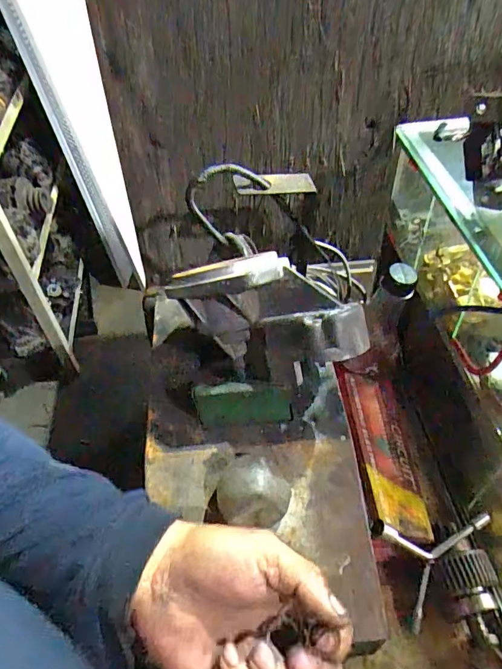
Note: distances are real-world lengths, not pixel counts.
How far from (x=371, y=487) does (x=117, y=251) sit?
159.7cm

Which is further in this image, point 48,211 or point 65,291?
point 65,291

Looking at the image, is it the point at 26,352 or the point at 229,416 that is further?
the point at 26,352

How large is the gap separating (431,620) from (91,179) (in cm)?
156.2

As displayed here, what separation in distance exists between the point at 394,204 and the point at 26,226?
108.9 cm

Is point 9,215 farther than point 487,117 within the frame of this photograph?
Yes

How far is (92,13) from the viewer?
18.39 inches

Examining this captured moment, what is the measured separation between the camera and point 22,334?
1.46m

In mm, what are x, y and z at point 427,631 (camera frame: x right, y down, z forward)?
(154, 259, 409)

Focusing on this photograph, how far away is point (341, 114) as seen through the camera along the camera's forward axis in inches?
23.46

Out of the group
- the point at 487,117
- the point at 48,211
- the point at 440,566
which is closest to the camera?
the point at 487,117

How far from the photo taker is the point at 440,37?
0.51 meters

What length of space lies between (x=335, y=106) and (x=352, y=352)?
37.5 centimetres

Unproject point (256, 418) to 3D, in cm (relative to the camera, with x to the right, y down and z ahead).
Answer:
(0.5, 7.6, 42.2)

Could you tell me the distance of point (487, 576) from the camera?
40.8 centimetres

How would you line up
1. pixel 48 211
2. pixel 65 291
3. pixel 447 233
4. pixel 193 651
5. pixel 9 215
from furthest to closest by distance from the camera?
pixel 65 291
pixel 48 211
pixel 9 215
pixel 447 233
pixel 193 651

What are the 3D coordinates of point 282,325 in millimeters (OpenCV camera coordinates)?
(26, -7, 377)

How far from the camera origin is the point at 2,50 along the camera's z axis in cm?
137.8

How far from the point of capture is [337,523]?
37.7 cm

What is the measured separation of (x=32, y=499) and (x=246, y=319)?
20.0cm

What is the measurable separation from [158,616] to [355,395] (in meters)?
0.29

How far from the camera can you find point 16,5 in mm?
1217

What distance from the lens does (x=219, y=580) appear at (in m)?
0.27
